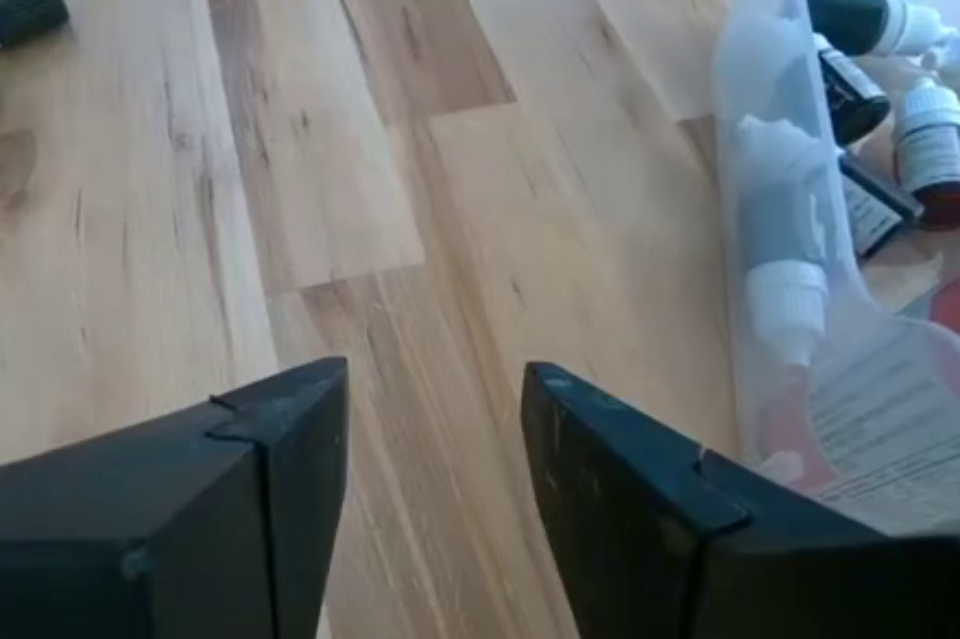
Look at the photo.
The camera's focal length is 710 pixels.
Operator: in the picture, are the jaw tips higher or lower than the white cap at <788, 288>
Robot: Lower
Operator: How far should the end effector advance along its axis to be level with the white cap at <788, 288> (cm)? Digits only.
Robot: 5.1
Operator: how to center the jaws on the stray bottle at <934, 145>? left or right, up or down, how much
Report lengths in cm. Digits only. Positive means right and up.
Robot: (+13.6, +2.1)
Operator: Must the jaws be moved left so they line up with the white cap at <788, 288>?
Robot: No
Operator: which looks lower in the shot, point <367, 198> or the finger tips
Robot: The finger tips
